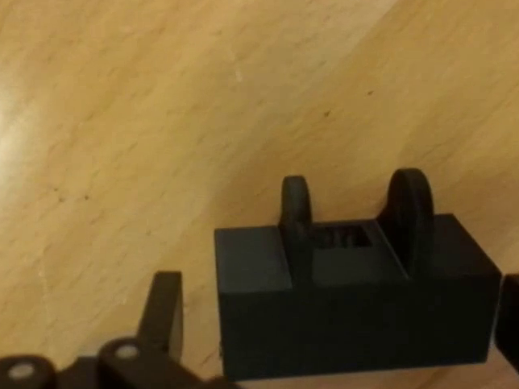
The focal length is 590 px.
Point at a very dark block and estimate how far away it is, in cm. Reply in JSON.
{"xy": [354, 295], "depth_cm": 15.6}
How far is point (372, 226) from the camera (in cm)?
17.5
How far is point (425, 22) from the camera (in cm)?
15.3
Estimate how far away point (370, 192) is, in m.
0.17
